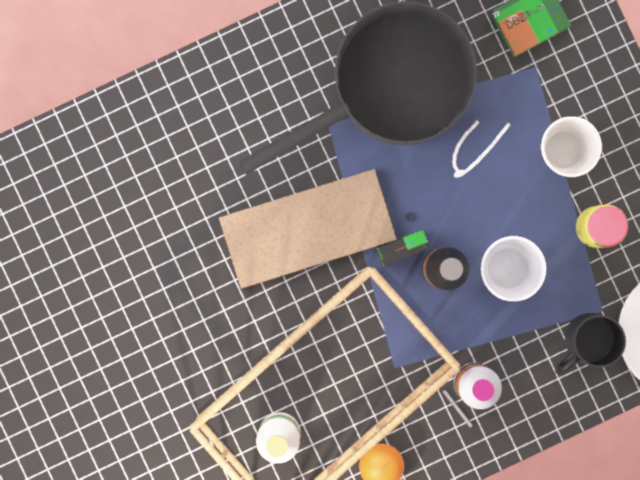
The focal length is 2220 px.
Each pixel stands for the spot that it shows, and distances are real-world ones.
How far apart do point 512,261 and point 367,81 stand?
0.34 metres

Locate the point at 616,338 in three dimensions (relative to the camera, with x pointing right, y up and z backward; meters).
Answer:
(0.426, -0.142, -3.193)

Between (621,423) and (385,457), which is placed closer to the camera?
(385,457)

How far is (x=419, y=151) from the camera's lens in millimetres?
3227

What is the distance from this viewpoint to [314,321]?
10.073 feet

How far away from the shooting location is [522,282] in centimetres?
321.9

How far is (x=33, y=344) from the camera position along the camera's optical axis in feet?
10.58

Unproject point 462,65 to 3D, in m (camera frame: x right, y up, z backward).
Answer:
(0.207, 0.253, -3.224)

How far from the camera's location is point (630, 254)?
3226 mm

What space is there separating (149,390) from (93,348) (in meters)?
0.10

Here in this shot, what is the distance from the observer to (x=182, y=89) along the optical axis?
127.11 inches

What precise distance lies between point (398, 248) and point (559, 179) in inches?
10.66

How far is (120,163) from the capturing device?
10.590ft

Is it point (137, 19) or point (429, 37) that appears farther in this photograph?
point (137, 19)

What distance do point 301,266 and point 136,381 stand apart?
295 mm

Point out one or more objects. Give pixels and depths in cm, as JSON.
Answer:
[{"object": "pot", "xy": [393, 79], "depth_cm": 322.4}]

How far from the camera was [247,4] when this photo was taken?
3921 mm
